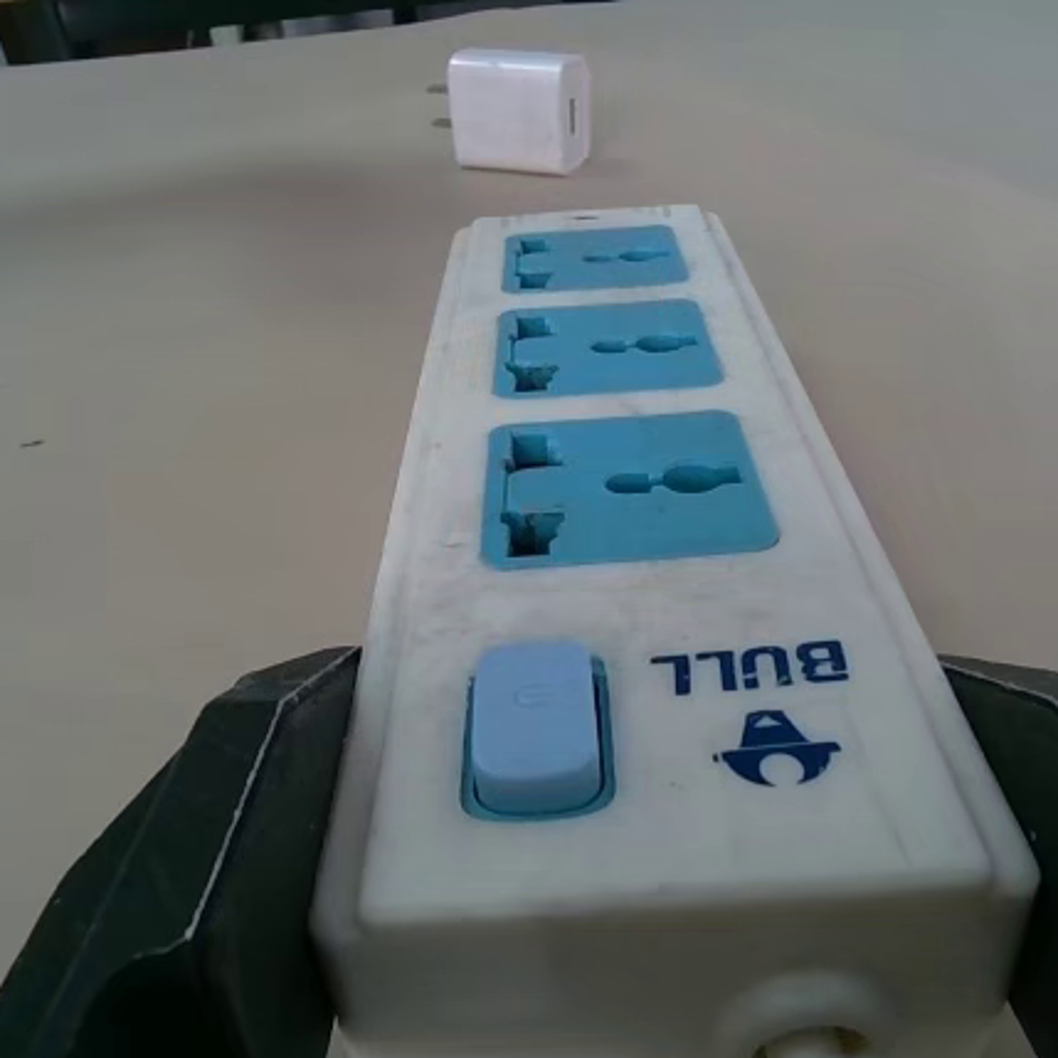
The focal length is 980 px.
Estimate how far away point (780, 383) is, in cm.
13.8
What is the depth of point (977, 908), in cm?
7.0
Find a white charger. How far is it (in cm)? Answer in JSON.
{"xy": [519, 112], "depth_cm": 33.9}
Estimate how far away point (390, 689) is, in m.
0.090
